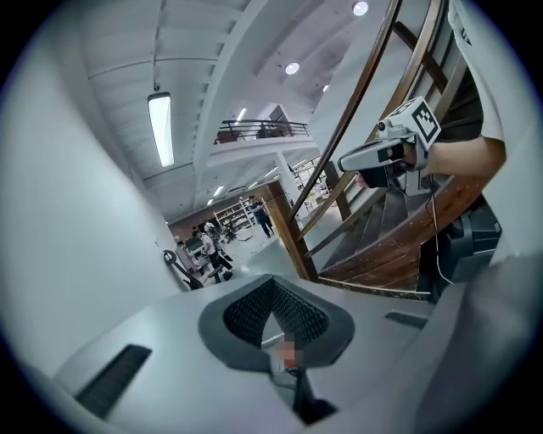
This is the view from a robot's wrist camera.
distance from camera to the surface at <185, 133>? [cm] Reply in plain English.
Seen from the camera, the surface at <185, 133> lies at a depth of 151.2 cm.

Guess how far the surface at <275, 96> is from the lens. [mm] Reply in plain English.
The depth of the surface at <275, 96> is 3623 mm.

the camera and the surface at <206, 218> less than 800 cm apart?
Yes.

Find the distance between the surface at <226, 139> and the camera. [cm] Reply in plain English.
The surface at <226, 139> has a depth from the camera of 318.6 cm.

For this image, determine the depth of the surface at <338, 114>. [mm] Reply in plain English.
The surface at <338, 114> is at a depth of 1502 mm.

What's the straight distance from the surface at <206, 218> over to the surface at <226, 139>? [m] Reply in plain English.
The distance of the surface at <206, 218> from the surface at <226, 139> is about 3.536 m.

